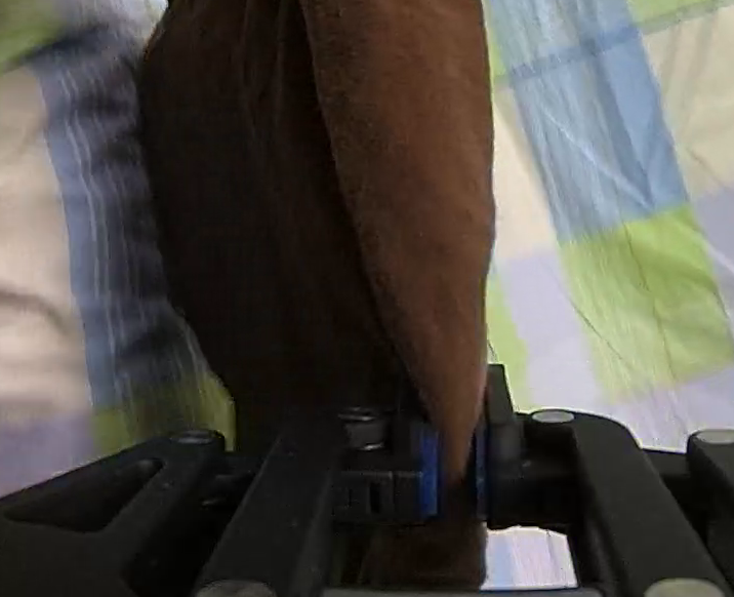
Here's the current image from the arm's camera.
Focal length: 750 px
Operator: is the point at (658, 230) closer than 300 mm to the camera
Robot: no
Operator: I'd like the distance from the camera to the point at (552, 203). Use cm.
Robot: 72.1 cm.
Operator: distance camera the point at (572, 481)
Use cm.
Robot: Somewhere near 9.5 cm.
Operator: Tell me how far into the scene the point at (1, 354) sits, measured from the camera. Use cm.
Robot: 25.4 cm, roughly.
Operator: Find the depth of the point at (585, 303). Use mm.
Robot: About 729 mm from the camera.
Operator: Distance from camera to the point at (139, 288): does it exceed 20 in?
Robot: no
